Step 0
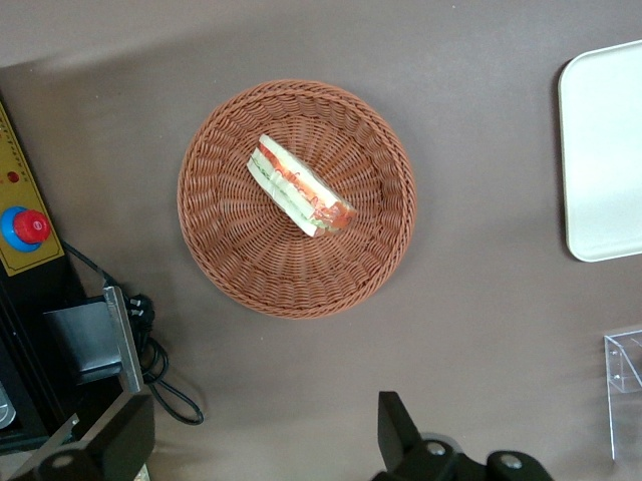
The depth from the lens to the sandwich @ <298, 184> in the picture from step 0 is four hundred nineteen millimetres.
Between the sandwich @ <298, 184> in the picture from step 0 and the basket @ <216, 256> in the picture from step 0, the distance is one hundred sixty-seven millimetres.
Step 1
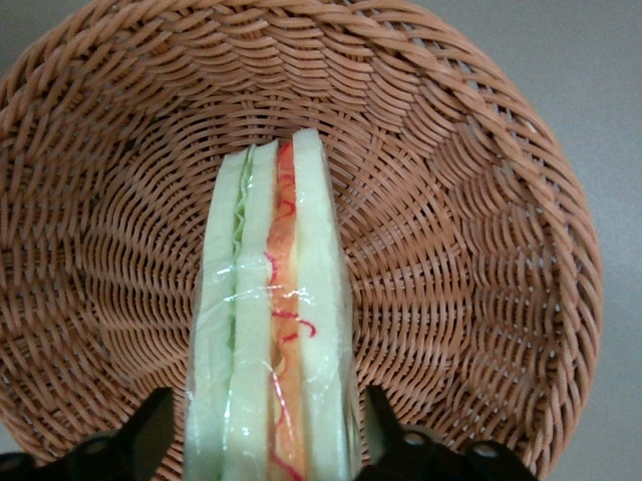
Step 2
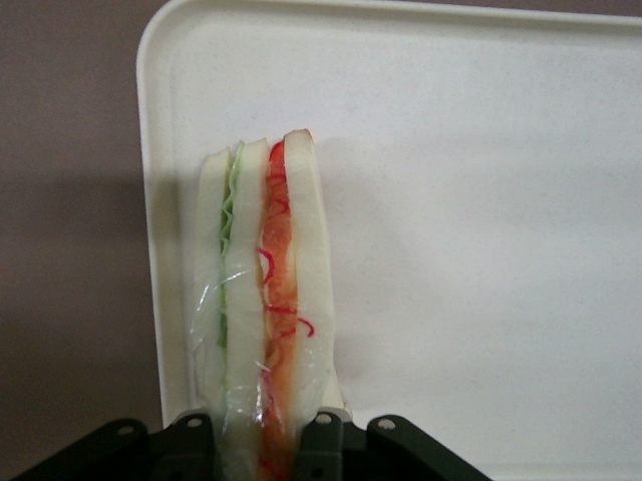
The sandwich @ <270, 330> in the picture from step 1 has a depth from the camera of one hundred twenty-three millimetres.
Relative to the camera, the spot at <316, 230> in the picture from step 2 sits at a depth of one hundred forty-eight millimetres.
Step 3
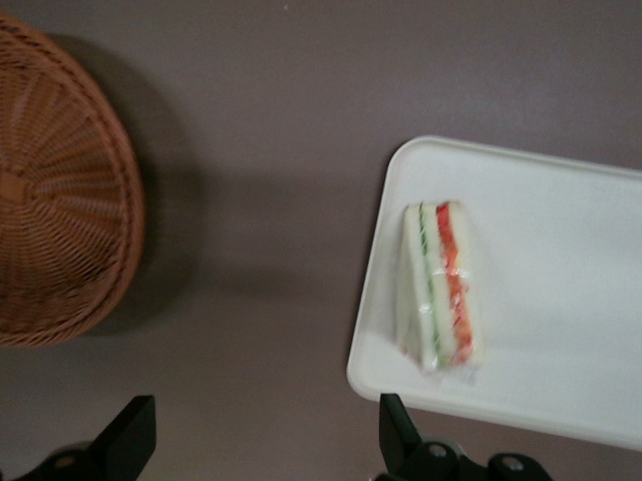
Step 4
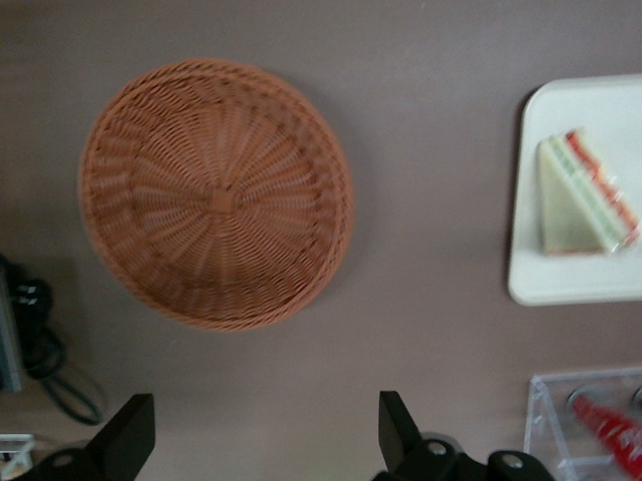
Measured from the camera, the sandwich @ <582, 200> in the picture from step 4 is four hundred millimetres away.
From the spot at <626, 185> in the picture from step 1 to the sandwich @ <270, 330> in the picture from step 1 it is one hundred eighty-seven millimetres.
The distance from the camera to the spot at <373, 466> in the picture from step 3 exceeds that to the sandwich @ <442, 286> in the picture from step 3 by one hundred twenty-eight millimetres.
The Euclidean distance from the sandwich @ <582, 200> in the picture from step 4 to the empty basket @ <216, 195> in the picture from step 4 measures three hundred ninety-five millimetres.
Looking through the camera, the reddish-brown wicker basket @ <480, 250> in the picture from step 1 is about one hundred eighty-five millimetres away.
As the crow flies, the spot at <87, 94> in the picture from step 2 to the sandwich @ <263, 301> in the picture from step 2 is one hundred thirty-four millimetres.
